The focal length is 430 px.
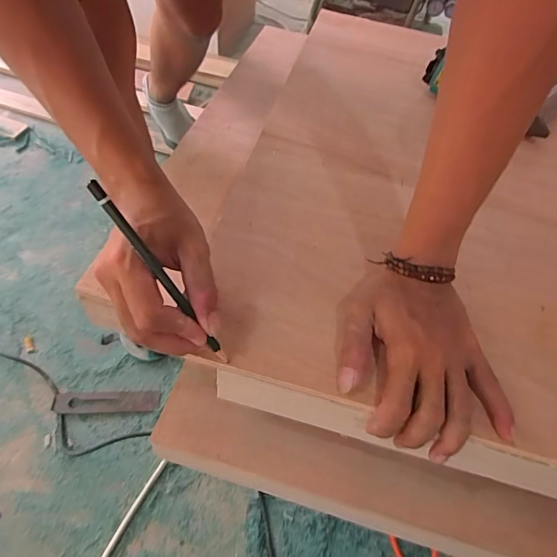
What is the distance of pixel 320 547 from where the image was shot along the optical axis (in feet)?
2.15

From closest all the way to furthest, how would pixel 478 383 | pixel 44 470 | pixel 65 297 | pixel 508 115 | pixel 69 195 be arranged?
1. pixel 508 115
2. pixel 478 383
3. pixel 44 470
4. pixel 65 297
5. pixel 69 195

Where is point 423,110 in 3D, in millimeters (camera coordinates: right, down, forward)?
(201, -234, 600)

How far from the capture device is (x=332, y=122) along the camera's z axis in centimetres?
55.2

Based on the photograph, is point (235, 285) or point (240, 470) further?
point (240, 470)

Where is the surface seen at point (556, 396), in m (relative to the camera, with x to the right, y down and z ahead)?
(0.222, 0.095, 0.343)

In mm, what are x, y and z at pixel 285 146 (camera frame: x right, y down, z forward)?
(8, -156, 508)

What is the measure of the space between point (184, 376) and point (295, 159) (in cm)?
27.7

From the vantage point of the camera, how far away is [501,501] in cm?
43.2

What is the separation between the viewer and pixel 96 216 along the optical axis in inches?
40.83

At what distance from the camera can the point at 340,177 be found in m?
0.49

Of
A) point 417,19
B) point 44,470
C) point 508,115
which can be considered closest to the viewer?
point 508,115

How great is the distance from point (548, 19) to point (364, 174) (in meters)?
0.28

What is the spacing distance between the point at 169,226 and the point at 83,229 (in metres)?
0.81

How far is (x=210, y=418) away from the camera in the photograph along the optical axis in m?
0.45

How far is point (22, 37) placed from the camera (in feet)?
0.97

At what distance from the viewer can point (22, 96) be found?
129.6cm

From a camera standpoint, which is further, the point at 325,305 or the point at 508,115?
the point at 325,305

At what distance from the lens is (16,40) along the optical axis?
0.30 metres

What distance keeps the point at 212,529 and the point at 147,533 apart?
0.10 metres

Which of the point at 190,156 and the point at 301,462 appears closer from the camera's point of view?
the point at 301,462

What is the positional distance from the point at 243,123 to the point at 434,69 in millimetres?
281

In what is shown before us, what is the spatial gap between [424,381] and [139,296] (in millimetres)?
208
